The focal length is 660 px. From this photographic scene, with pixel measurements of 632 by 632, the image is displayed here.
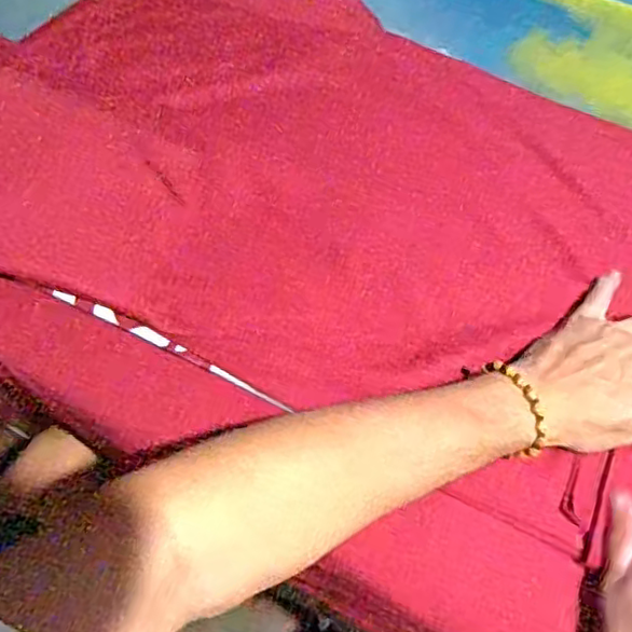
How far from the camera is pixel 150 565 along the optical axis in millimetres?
290

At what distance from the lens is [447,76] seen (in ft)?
2.186

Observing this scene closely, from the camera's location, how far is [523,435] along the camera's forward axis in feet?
1.361

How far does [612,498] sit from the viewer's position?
442mm

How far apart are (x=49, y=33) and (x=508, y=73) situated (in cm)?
46.7

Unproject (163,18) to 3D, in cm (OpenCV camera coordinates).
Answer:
(-15.6, -30.7, 66.6)

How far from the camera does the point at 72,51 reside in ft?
2.038

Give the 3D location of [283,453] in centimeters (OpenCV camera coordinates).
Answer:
(-1.7, 6.9, 34.0)

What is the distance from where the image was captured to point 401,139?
0.628 metres

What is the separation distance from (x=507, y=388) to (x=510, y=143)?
0.301 metres

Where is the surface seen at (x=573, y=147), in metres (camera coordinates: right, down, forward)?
(0.243, -0.161, 0.617)

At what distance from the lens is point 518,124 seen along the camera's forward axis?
24.91 inches

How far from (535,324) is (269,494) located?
10.56 inches

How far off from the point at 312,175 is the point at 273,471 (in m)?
0.333

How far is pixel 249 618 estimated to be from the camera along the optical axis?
3.450ft

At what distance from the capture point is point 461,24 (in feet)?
2.312
